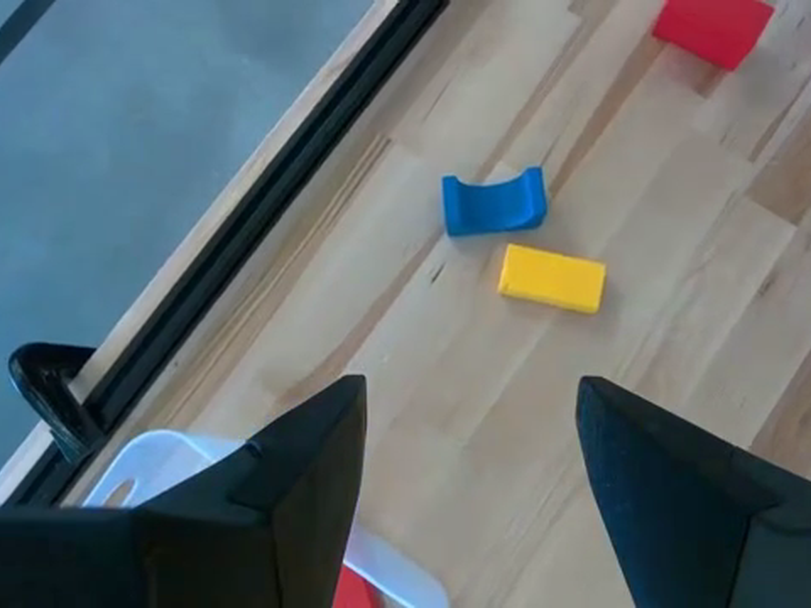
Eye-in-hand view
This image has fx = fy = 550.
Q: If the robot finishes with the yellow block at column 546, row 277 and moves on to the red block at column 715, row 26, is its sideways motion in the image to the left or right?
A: right
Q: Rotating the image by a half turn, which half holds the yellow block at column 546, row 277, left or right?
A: left
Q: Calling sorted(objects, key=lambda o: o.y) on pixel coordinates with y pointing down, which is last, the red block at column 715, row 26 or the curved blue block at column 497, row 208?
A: the curved blue block
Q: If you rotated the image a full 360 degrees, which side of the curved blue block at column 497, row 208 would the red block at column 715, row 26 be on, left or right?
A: right
